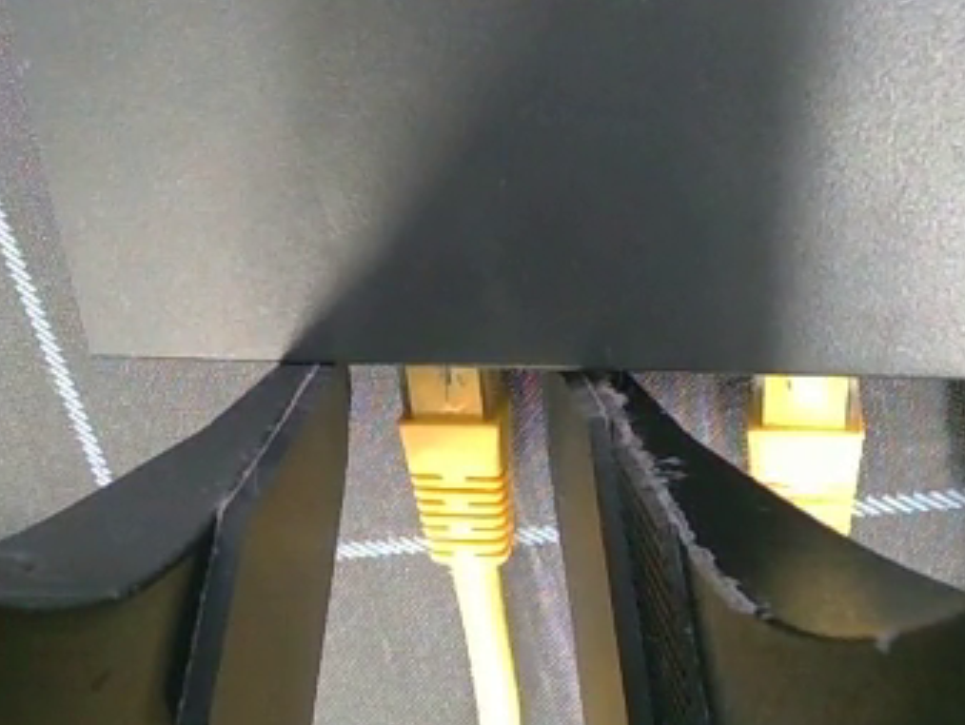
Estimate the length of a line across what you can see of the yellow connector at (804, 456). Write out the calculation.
Real size ≈ 1.3 cm
Endpoints: (749, 456), (860, 456)
Size in the image = 860 - 749 = 111 px
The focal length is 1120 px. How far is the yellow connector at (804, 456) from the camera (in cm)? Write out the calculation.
Distance from the camera = focal length · real size / size in the image = 1120 · 1.3 / 111 = 13.1 cm
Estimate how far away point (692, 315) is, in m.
0.118
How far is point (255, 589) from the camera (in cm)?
9.0
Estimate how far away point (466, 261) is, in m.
0.122
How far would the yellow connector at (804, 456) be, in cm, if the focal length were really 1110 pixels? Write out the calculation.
Distance from the camera = focal length · real size / size in the image = 1110 · 1.3 / 111 = 13.0 cm
